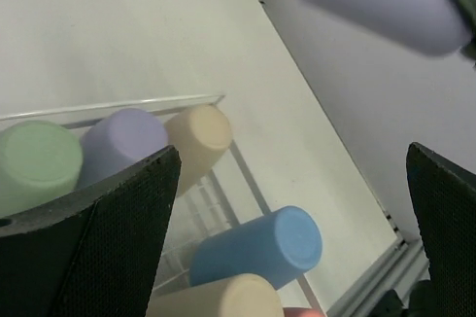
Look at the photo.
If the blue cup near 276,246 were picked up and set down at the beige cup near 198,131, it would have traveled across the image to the left.
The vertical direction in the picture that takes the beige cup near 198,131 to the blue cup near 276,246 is down.
